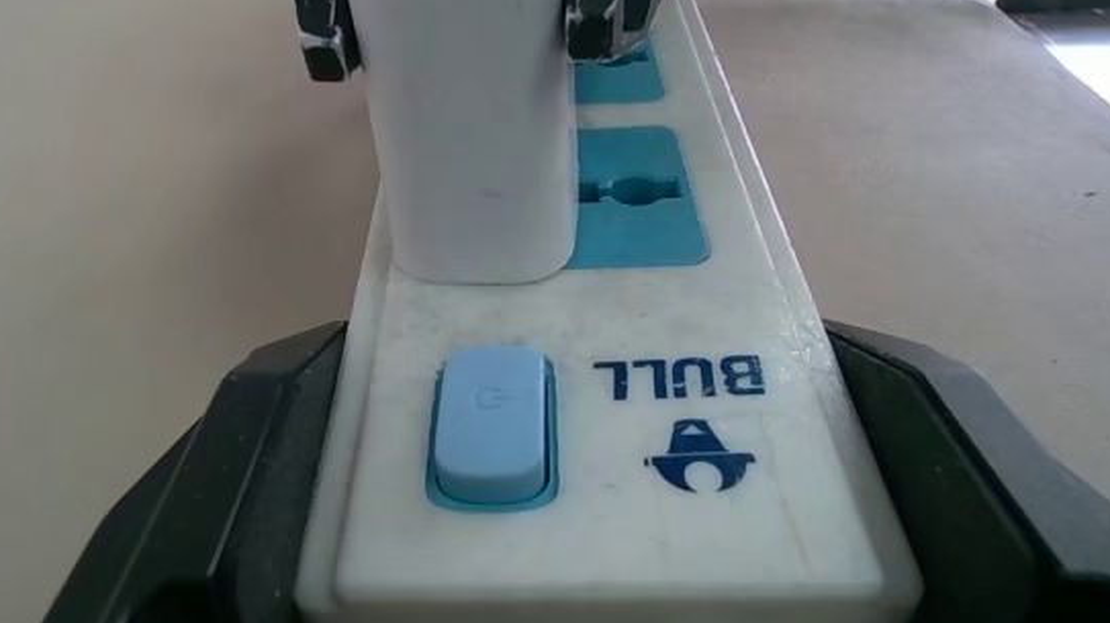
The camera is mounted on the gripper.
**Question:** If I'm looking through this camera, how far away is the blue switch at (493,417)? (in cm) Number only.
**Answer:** 8.0

